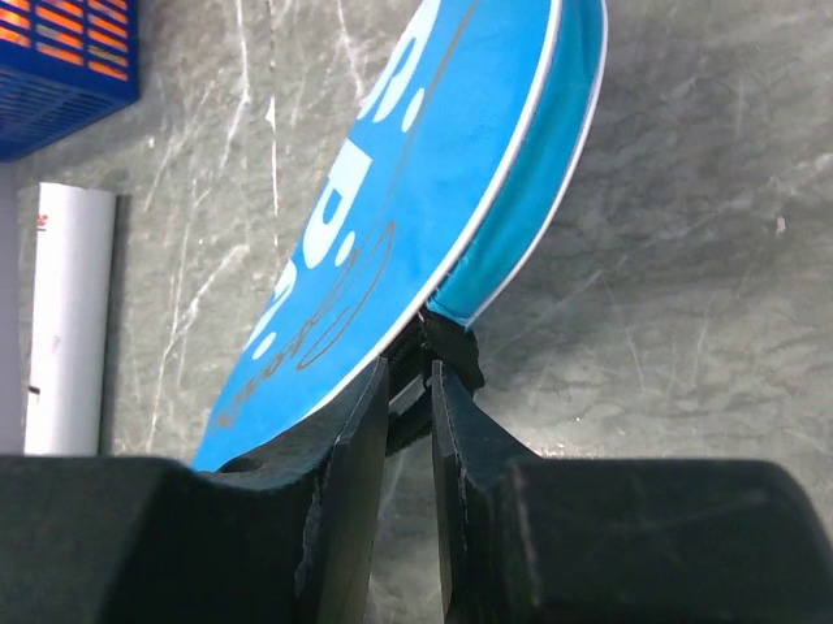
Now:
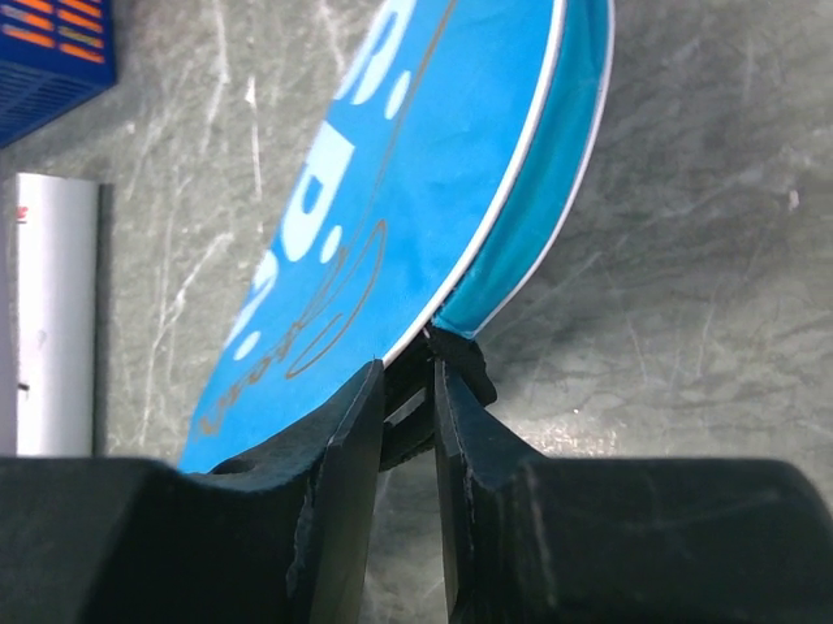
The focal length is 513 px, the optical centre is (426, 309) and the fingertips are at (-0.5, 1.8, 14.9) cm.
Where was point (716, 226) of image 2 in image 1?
[710, 248]
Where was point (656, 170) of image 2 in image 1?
[655, 196]
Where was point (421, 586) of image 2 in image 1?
[424, 590]
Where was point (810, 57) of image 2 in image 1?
[795, 98]
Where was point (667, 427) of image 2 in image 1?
[663, 434]
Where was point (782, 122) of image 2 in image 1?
[771, 155]
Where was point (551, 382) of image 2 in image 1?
[554, 392]
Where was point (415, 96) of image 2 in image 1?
[427, 109]
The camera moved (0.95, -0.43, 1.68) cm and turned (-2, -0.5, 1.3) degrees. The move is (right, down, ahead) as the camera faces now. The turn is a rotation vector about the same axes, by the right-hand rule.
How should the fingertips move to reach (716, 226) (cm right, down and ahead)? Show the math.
In image 1: (710, 248)
Lens distortion: small
Without the rotation = (710, 248) rotated by (2, 0.5, -1.3) degrees = (716, 223)
Parallax in y = 223 - 226 = -3 px, too small to triangulate
Estimated depth: about 23.1 cm
Right of the camera: about 13.2 cm
Down from the camera: about -3.8 cm
From the fingertips = (right, down, depth) - fingertips = (13.2, -3.8, 23.1) - (-0.5, 1.8, 14.9) = (13.7, -5.6, 8.2) cm
Between the fingers? no
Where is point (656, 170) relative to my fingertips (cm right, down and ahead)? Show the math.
In image 1: (655, 196)
Lens distortion: small
Without the rotation = (655, 196) rotated by (2, 0.5, -1.3) degrees = (660, 171)
Parallax in x = 660 - 656 = 4 px, too small to triangulate
Estimated depth: about 24.3 cm
Right of the camera = (x - centre x) * depth / focal length = (656 - 426) * 24.3 / 513 = 10.9 cm
Down from the camera = (y - centre y) * depth / focal length = (170 - 309) * 24.3 / 513 = -6.6 cm
From the fingertips = (right, down, depth) - fingertips = (10.9, -6.6, 24.3) - (-0.5, 1.8, 14.9) = (11.4, -8.4, 9.4) cm
Between the fingers? no
